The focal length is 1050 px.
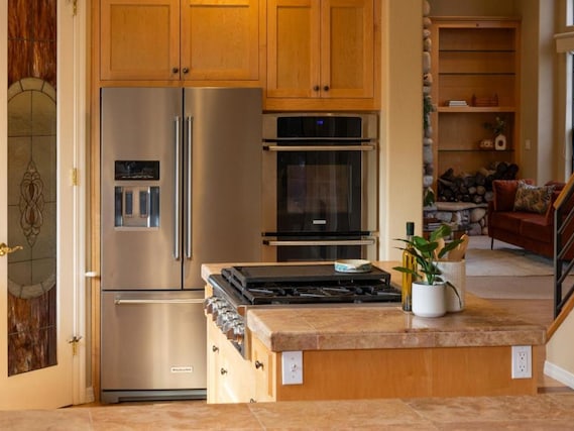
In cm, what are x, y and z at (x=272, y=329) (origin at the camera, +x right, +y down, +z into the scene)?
(-4, 32, 295)

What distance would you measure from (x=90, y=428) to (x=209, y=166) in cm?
385

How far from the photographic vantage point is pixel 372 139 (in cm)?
578

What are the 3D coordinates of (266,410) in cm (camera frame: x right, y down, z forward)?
(-4, 37, 199)

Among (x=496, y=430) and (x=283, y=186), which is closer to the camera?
(x=496, y=430)

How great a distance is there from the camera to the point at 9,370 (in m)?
5.21

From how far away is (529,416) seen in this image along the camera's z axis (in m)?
1.93

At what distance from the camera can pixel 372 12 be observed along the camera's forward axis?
5765 mm

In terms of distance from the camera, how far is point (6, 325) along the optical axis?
16.9ft

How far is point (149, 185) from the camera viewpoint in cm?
563

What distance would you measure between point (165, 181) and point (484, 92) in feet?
33.5

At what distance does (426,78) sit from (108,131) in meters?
6.81

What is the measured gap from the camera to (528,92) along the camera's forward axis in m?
14.6

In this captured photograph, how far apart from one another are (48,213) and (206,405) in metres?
3.57

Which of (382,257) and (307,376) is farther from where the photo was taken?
(382,257)

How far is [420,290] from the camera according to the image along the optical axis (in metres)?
3.16

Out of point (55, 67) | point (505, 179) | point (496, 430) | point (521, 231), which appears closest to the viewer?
point (496, 430)

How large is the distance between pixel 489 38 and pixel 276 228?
1013 centimetres

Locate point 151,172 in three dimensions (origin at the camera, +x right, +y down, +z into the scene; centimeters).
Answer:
(-72, -23, 562)

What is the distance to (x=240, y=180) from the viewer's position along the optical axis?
566 centimetres

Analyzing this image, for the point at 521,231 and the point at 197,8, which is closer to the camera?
the point at 197,8

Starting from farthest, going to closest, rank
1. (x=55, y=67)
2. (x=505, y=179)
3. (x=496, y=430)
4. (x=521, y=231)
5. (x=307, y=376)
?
(x=505, y=179)
(x=521, y=231)
(x=55, y=67)
(x=307, y=376)
(x=496, y=430)

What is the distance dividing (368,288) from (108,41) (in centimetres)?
265
